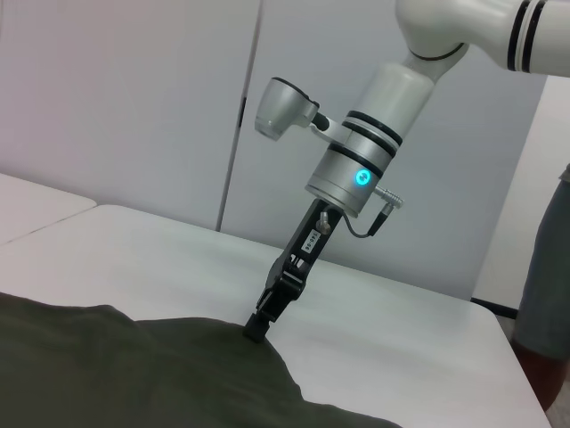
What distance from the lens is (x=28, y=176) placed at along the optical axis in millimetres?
848

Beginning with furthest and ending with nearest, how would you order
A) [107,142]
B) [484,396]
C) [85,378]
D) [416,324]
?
[107,142] → [416,324] → [484,396] → [85,378]

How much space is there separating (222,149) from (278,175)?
0.293 feet

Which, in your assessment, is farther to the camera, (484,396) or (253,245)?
(253,245)

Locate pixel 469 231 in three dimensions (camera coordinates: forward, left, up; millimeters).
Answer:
(753, -264, -20)

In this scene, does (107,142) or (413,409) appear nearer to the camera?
(413,409)

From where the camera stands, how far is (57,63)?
79.4 cm

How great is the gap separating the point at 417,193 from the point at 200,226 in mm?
318

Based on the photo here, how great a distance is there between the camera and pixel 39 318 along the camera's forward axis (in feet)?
1.514

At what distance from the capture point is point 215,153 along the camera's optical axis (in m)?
0.785

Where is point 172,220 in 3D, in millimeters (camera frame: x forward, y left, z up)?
(808, 158, -5)

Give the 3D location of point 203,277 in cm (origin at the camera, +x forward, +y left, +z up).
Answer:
(63.1, 8.7, -7.0)

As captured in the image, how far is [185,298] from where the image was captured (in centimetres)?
57.3

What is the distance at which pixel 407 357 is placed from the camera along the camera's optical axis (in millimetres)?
555

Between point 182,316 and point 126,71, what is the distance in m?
0.410

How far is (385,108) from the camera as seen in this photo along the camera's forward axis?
454 millimetres

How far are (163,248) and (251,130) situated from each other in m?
0.209

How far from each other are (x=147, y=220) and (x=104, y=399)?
42.3 centimetres

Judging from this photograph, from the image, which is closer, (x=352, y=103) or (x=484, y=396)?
(x=484, y=396)

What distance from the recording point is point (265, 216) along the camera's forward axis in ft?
2.608

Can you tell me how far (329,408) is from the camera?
42.5 centimetres

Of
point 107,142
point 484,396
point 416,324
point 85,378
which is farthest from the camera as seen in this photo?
point 107,142

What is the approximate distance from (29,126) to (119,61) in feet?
0.587
